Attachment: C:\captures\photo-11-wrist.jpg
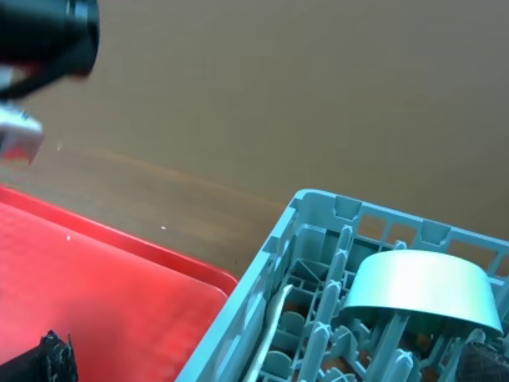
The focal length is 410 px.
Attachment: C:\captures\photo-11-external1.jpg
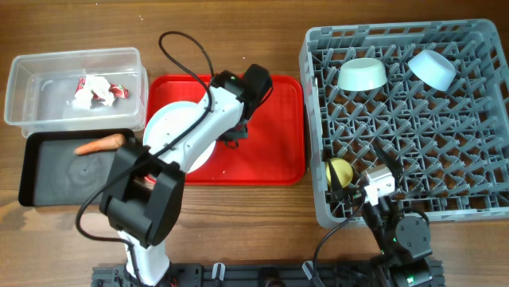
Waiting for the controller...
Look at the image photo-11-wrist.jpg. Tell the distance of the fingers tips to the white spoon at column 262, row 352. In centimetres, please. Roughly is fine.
21
